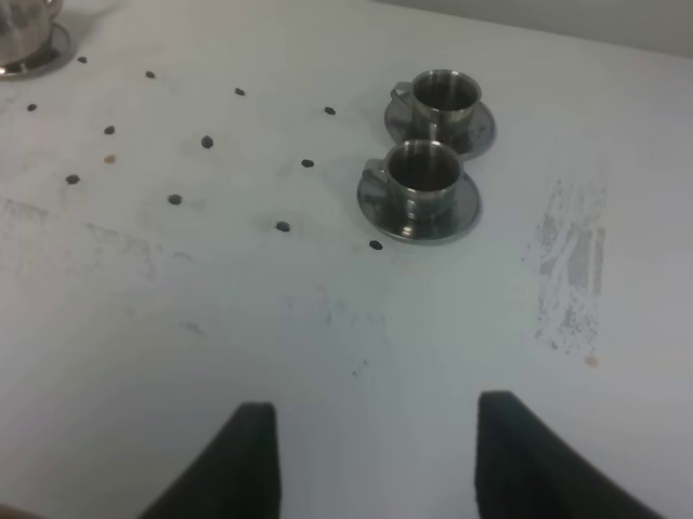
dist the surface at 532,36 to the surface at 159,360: 508 millimeters
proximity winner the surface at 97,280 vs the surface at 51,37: The surface at 97,280
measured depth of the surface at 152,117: 581 millimeters
